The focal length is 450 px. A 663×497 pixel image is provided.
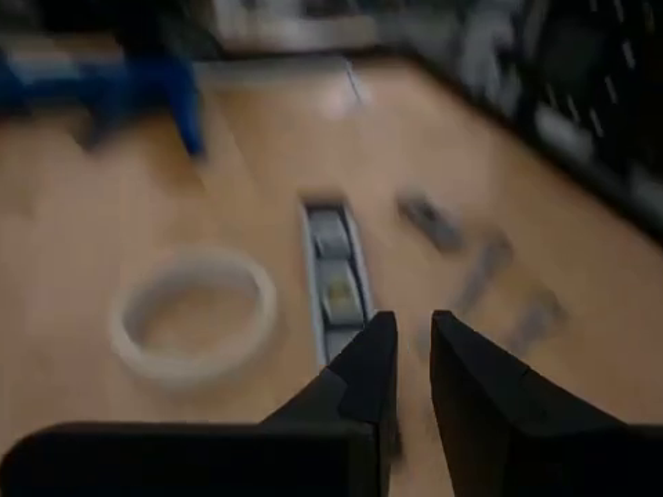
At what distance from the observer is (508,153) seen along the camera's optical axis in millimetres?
478

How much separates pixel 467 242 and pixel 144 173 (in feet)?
0.964

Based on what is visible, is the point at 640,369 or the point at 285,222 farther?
the point at 285,222

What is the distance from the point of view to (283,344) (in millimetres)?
286

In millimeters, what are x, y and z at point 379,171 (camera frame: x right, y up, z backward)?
(47, 75, -440)

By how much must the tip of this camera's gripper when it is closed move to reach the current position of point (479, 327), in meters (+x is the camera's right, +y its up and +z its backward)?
(0.082, -0.035, -0.192)

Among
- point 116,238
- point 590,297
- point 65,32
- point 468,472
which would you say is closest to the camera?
point 468,472

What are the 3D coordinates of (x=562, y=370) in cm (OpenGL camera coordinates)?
(14.7, -7.8, -27.5)

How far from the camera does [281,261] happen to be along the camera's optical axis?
0.342 metres

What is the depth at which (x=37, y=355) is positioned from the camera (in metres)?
0.276

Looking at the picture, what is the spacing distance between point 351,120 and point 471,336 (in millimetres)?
461

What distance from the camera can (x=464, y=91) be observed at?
578 mm

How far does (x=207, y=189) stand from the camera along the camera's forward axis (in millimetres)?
407

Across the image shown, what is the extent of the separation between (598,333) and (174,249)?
31.2 centimetres

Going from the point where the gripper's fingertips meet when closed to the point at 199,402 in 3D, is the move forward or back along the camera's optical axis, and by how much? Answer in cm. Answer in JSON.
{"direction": "forward", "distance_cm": 14.8}

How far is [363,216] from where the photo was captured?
0.386 m

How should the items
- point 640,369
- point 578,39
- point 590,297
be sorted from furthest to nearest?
1. point 578,39
2. point 590,297
3. point 640,369

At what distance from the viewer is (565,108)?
1.478ft

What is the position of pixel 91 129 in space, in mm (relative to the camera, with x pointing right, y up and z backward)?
(-239, 120, -470)

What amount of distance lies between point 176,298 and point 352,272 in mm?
121

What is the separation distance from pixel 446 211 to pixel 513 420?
0.351m

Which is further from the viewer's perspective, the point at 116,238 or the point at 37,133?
the point at 37,133

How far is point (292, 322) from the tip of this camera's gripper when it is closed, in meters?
0.198

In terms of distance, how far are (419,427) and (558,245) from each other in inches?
8.37

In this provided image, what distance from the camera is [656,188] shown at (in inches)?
14.85

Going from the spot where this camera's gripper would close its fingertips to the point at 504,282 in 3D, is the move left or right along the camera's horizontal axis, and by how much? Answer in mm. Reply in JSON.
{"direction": "right", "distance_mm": 112}

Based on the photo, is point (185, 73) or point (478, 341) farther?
point (185, 73)
